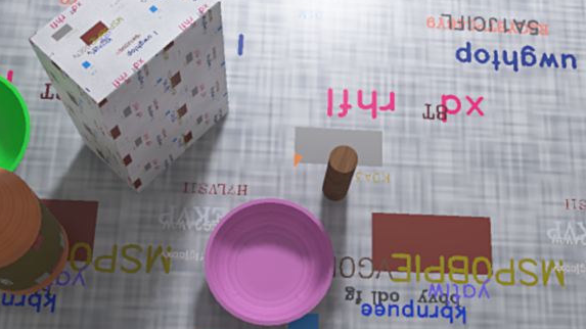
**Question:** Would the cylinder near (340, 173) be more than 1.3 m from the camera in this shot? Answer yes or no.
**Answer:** No.

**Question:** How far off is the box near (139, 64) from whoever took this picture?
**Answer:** About 0.487 m.

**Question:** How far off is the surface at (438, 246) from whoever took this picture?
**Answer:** About 0.631 m.

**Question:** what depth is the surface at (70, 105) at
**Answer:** About 0.559 m.

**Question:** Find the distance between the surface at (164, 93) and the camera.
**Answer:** About 0.537 m.

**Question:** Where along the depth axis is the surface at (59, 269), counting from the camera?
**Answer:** About 0.608 m.

